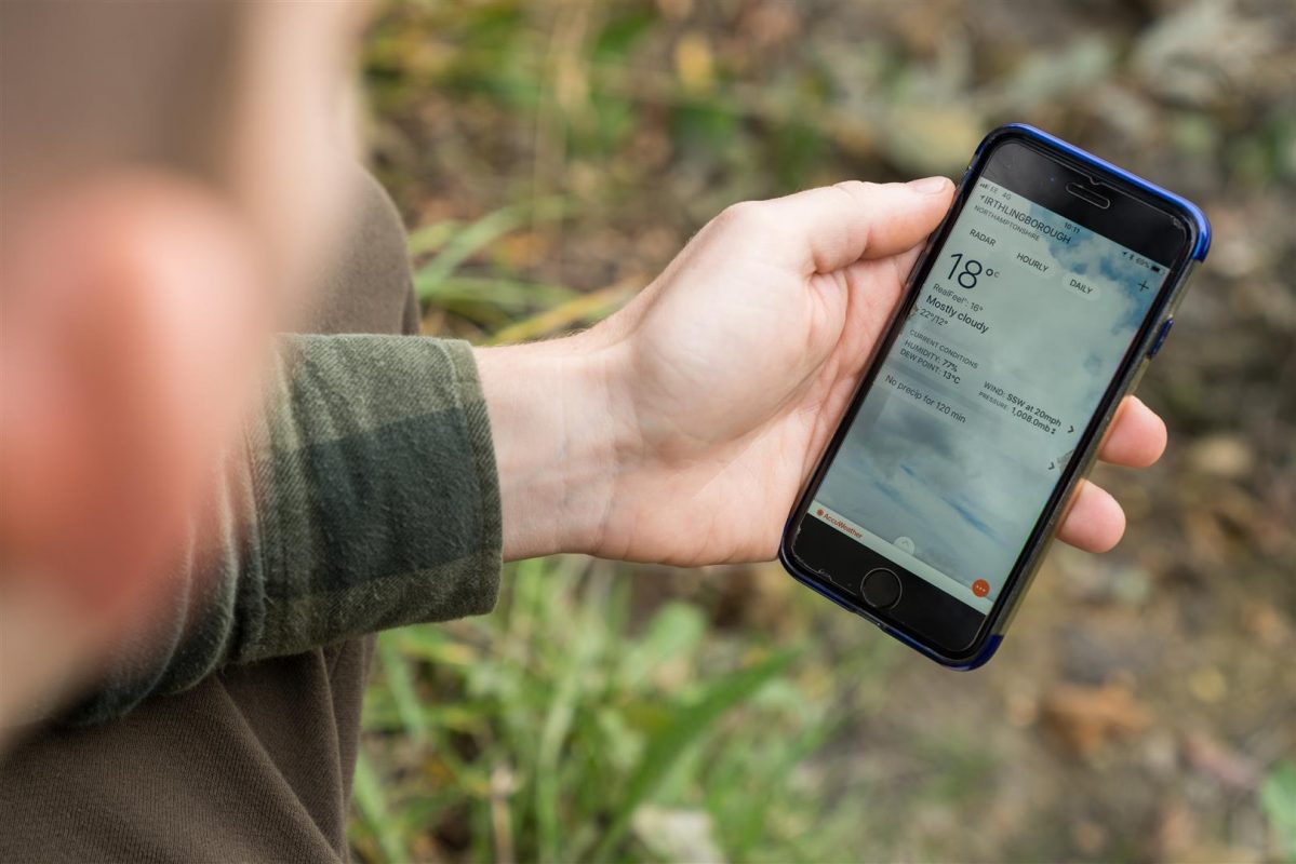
### How far is the blue phone case at <1090, 454> from where the picture was taken?
about 50.2 centimetres

### Distance of pixel <92, 138> from the lens?
about 23.7 centimetres

### Need to know the nearer one: pixel <14, 67> or the smartphone at <993, 393>.
pixel <14, 67>

### How far apart, point to point, are pixel <14, 67> and the blue phone case at <1090, 454>?
about 33.4 centimetres

